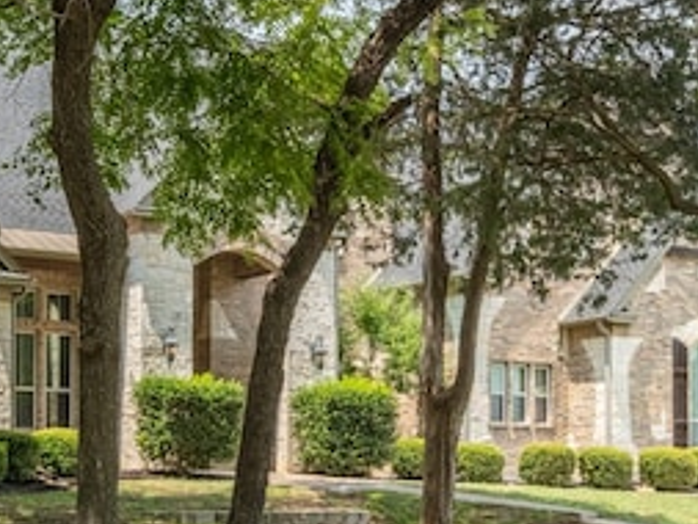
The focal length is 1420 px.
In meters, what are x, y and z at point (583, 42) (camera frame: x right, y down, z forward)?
(2.13, -1.99, 13.00)

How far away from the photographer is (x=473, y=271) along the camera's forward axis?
50.3 ft

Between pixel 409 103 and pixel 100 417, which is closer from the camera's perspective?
pixel 100 417

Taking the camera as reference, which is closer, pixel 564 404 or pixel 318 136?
pixel 318 136

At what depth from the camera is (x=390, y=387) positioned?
2711 cm

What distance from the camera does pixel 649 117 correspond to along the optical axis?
1255 cm

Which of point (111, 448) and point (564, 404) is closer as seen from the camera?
point (111, 448)

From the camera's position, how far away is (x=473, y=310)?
51.9 feet

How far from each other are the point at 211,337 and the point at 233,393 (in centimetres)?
469

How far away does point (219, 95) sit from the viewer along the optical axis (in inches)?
404

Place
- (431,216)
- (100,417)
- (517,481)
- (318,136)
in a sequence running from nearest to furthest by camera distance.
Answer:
(100,417) < (318,136) < (431,216) < (517,481)

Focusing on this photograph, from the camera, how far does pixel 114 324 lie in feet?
31.4

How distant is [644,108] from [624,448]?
18172mm

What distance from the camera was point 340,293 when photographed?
94.5 feet

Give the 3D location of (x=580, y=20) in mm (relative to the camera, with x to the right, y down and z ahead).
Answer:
(2071, -2158, 12816)

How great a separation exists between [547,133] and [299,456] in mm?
12996

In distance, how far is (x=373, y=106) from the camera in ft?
37.7

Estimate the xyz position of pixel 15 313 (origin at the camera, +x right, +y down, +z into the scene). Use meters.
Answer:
(-5.44, 0.83, 22.95)

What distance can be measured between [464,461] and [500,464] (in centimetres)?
82

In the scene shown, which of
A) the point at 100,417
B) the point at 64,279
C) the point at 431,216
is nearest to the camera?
the point at 100,417

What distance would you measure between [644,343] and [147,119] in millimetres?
20224

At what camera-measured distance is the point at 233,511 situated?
12084mm

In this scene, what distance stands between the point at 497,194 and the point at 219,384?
1029cm
